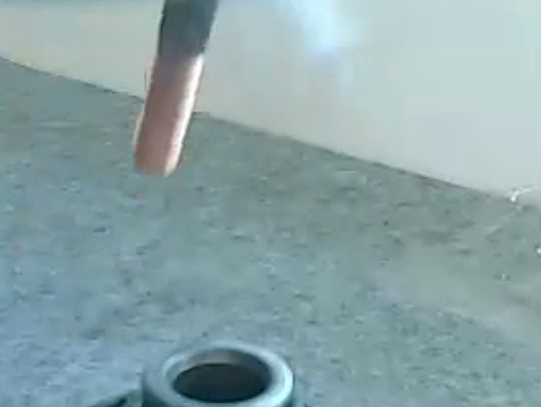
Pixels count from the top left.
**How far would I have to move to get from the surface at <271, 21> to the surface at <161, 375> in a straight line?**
The actual distance between the surface at <271, 21> and the surface at <161, 375> is close to 47.0 cm.

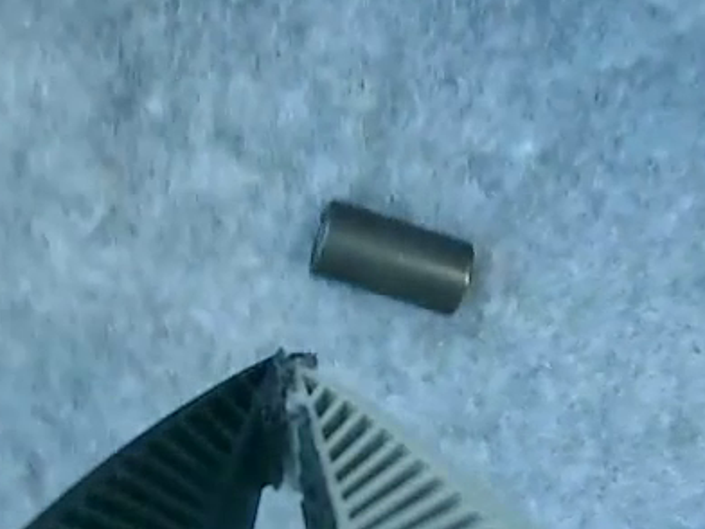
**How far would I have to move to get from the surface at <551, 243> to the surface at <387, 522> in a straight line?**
The actual distance between the surface at <551, 243> and the surface at <387, 522> is close to 11.0 cm.

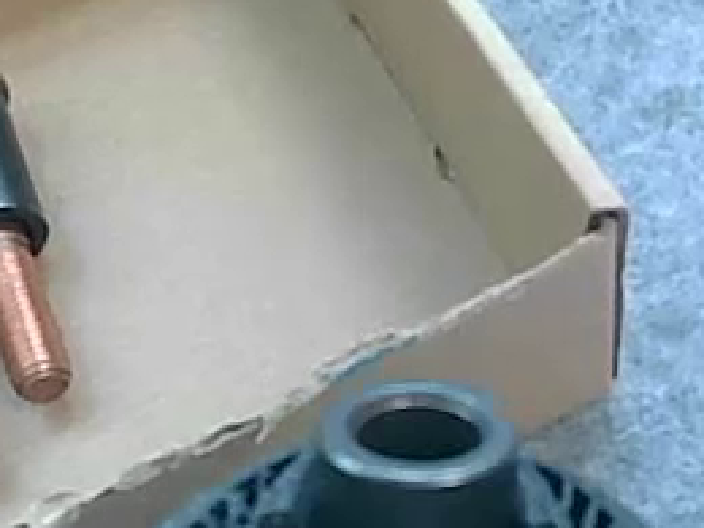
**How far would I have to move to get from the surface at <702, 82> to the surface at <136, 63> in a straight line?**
The actual distance between the surface at <702, 82> and the surface at <136, 63> is close to 11.4 cm.

